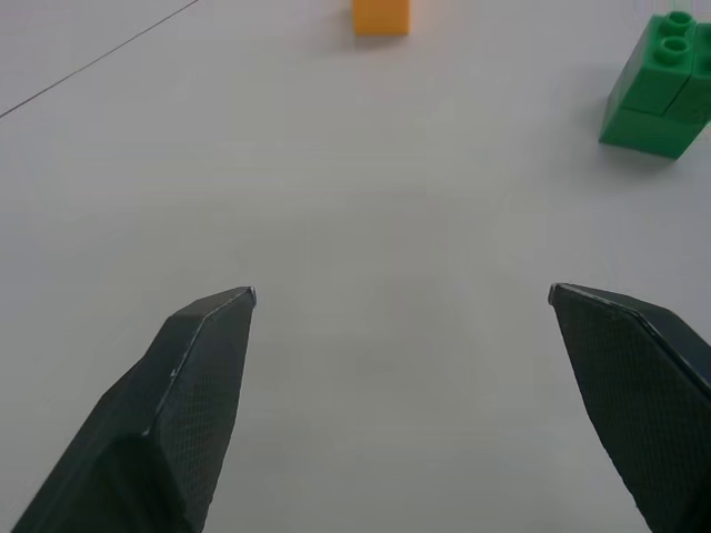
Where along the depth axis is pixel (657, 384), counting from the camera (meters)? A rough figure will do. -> 0.07
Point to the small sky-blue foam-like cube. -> not in view
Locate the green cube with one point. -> (662, 86)
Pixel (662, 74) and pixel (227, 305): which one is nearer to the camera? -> pixel (227, 305)
